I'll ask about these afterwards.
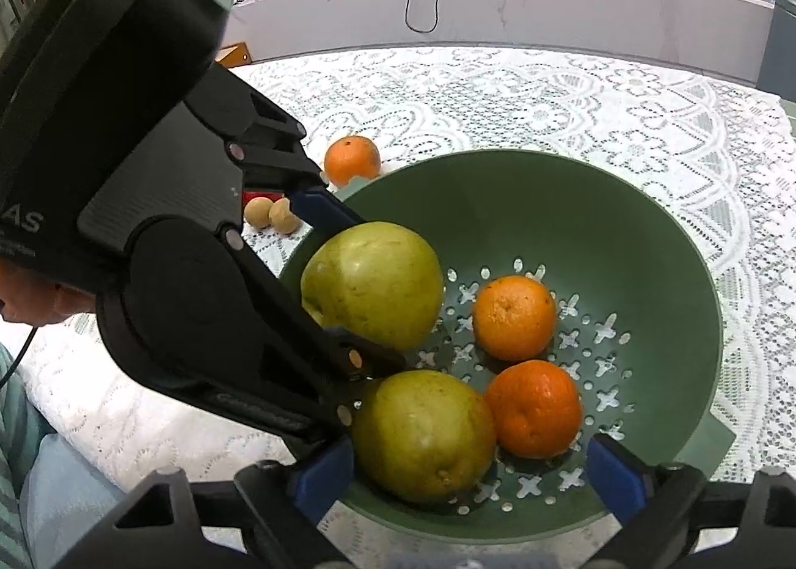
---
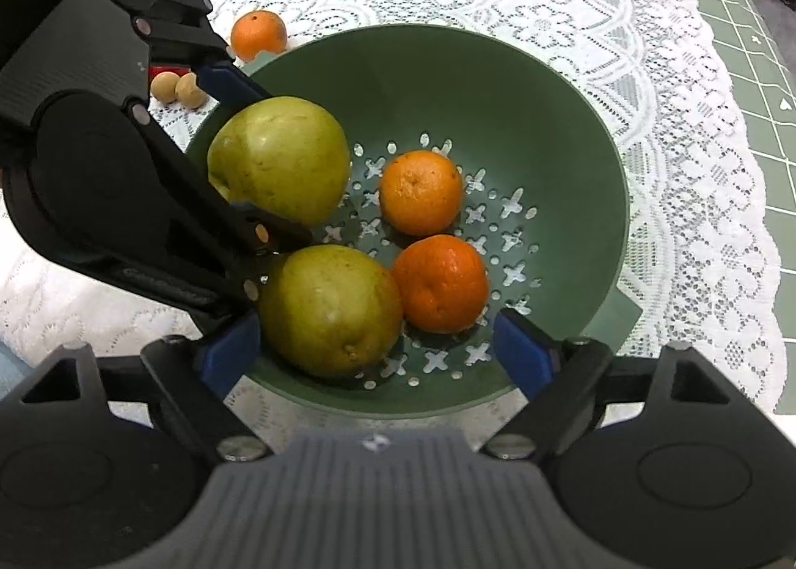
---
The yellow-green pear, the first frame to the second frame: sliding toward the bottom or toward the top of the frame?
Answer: toward the top
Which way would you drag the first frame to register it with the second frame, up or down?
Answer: up
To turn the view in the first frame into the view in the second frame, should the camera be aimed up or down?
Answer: down
